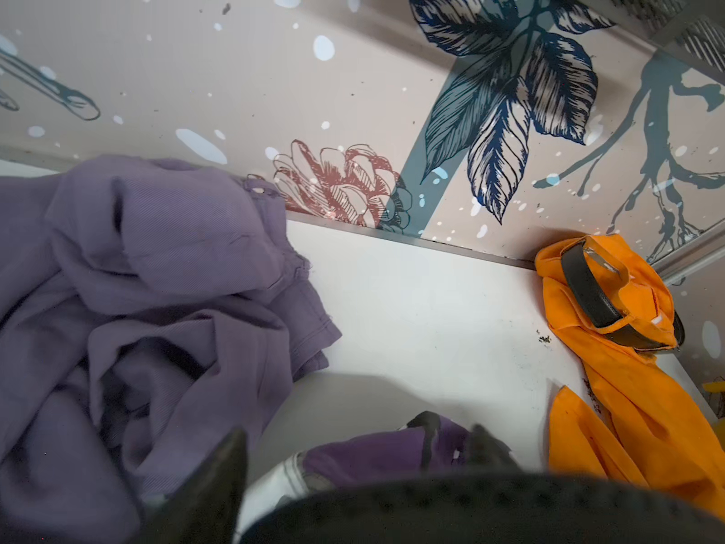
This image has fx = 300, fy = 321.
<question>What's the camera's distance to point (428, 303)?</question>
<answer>457 mm</answer>
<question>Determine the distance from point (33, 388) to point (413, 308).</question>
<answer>381 mm</answer>
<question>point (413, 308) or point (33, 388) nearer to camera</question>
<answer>point (33, 388)</answer>
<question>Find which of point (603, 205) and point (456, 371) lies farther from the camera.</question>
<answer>point (603, 205)</answer>
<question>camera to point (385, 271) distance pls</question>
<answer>460 mm</answer>
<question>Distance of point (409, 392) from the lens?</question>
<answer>365 mm</answer>
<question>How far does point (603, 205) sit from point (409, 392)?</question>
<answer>496 mm</answer>
